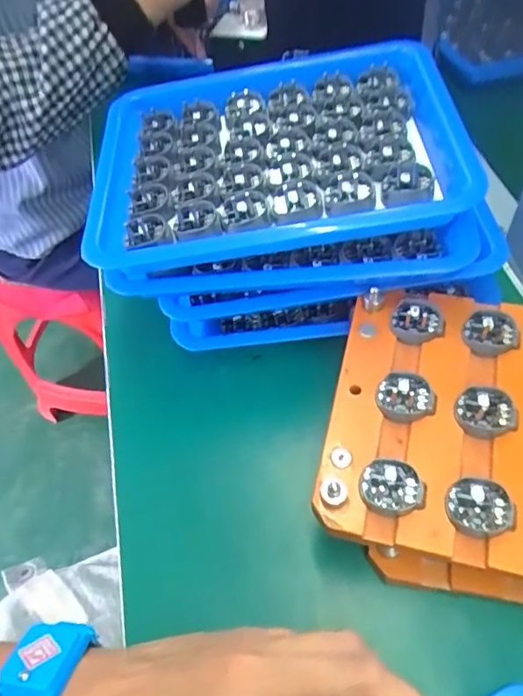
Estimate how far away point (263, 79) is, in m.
0.31
